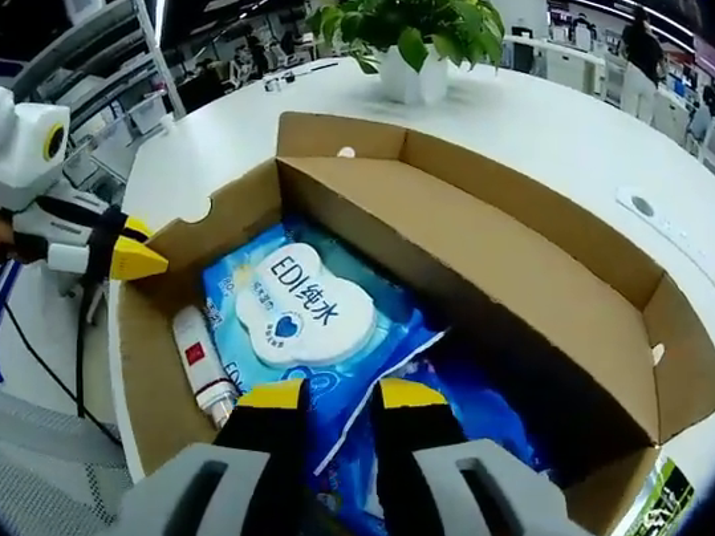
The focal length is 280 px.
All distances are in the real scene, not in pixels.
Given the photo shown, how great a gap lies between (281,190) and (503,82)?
70.0 cm

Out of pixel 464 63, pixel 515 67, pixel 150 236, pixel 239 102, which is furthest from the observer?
pixel 515 67

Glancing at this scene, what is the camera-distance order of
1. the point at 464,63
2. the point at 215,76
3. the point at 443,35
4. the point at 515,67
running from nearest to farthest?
the point at 443,35, the point at 464,63, the point at 215,76, the point at 515,67

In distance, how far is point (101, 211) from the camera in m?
0.145

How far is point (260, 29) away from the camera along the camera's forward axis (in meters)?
3.981

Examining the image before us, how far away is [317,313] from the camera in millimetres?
157

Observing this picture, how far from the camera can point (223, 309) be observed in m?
0.195

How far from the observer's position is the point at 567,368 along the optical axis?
7.5 cm

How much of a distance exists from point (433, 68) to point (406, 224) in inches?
18.40

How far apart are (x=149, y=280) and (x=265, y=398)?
158mm

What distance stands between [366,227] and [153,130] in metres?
2.146

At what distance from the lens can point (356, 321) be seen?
14.8cm

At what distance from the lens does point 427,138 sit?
0.261 meters

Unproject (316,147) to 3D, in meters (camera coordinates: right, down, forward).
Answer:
(-0.035, -0.104, 0.225)

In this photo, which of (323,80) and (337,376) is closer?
(337,376)

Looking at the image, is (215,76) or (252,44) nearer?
(215,76)

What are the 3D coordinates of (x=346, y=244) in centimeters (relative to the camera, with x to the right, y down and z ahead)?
(-0.7, -1.5, 17.8)

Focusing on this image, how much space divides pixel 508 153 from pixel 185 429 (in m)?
0.434

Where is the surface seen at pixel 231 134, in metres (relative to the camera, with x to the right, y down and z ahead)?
(-0.303, -0.324, 0.575)

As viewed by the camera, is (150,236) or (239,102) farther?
(239,102)

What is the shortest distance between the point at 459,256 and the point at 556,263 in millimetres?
93

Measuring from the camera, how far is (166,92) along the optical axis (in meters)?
1.321

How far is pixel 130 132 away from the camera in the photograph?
1.359m
